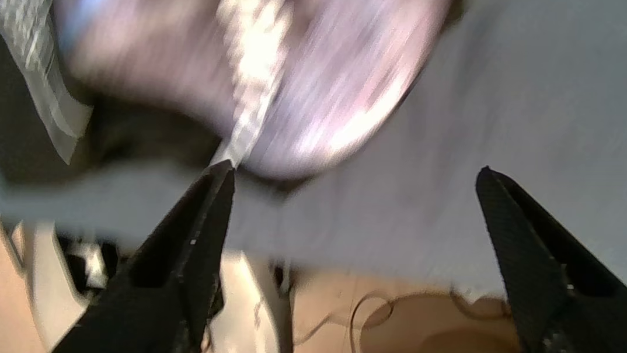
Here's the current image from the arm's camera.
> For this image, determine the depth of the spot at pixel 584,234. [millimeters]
275 millimeters
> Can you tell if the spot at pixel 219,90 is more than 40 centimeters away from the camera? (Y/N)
N
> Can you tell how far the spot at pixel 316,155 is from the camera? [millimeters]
141 millimeters
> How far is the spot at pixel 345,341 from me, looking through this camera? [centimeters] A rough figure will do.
113 centimeters
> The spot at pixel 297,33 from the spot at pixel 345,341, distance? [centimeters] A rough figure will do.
114 centimeters
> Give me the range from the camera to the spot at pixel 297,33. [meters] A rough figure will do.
0.13 meters
